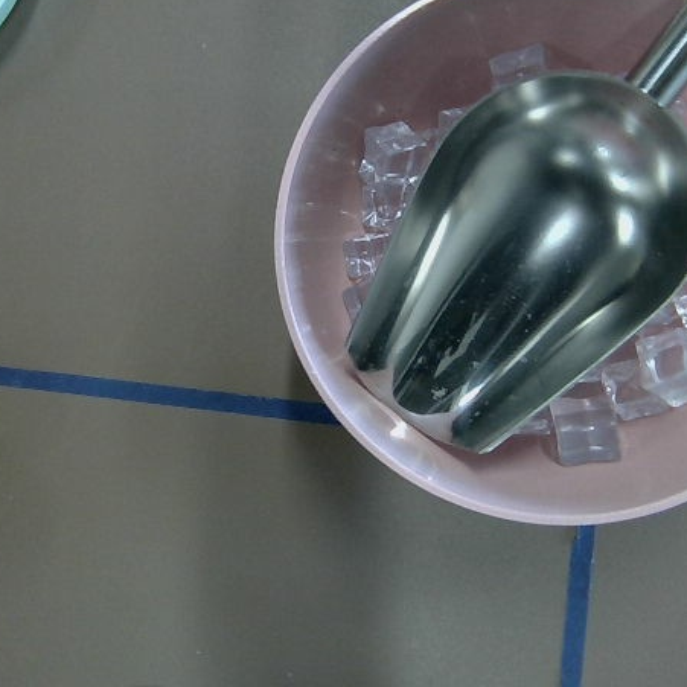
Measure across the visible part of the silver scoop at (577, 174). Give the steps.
Actual size ≈ 9.1 cm
Opposite edges: (499, 91), (679, 282)
Size in pixels = sqrt((679 - 499)^2 + (282 - 91)^2) = 262 px
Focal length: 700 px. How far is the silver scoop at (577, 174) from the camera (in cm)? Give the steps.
Distance from the camera = focal length * actual size / size in pixels = 700 * 9.1 / 262 = 24.3 cm
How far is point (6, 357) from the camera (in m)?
0.369
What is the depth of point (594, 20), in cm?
27.9
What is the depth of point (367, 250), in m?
0.315
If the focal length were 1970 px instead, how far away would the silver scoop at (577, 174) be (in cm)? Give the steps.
Distance from the camera = focal length * actual size / size in pixels = 1970 * 9.1 / 262 = 68.4 cm
